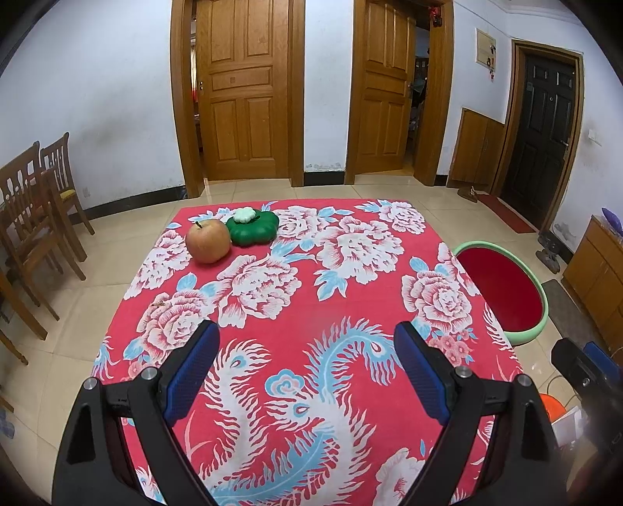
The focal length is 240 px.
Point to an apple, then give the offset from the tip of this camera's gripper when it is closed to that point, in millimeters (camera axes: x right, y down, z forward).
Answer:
(208, 239), offset (-143, -60, 189)

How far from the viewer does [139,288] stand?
30.2 centimetres

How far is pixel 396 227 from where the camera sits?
446mm

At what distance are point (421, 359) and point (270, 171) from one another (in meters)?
2.152

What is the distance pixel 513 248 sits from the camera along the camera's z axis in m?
1.355

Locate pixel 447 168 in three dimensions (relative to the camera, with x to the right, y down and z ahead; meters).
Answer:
(1.438, -0.922, 2.060)

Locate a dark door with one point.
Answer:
(544, 132)

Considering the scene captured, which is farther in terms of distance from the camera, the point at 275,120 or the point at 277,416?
the point at 275,120

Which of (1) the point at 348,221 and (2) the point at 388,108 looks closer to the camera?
(1) the point at 348,221

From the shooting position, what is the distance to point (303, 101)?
1505 millimetres

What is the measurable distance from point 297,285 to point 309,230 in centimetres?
13.5

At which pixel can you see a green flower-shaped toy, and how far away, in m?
(253,227), 0.389 m

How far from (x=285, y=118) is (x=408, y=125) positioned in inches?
53.75

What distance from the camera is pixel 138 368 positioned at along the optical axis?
0.204 metres

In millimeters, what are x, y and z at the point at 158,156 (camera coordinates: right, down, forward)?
(-1207, -814, 1521)

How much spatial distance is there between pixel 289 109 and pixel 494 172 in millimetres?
2383

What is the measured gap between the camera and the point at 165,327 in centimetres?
25.5

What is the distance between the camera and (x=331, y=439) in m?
0.169

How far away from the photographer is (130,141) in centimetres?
136.0

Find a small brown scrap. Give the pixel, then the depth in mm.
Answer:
(160, 304), 282 mm

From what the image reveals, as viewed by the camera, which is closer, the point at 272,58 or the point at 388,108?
the point at 272,58

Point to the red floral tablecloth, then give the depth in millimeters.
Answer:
[311,311], 287 millimeters
